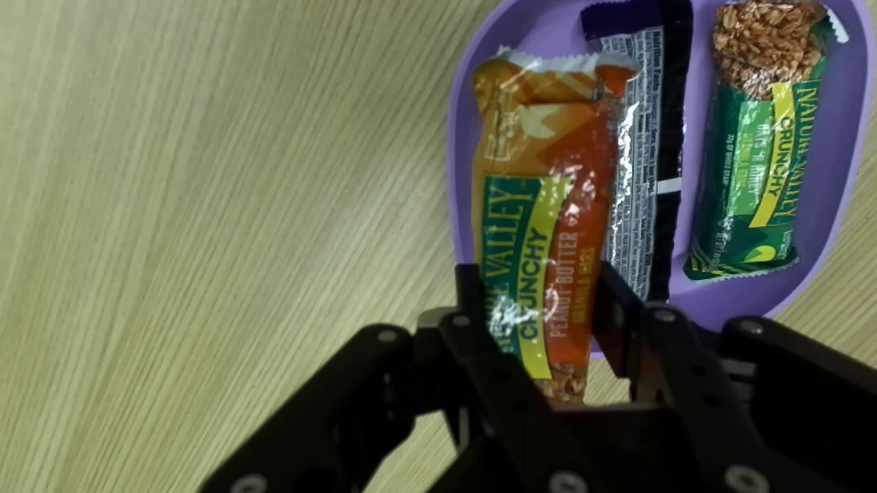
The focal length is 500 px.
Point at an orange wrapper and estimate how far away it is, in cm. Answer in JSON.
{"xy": [549, 107], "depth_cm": 13.5}
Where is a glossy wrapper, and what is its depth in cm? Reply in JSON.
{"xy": [769, 33], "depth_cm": 21.5}
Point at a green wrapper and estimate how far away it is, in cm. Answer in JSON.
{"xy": [759, 129], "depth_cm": 22.2}
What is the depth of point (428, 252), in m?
0.263
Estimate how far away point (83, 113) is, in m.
0.224
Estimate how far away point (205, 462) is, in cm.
30.7
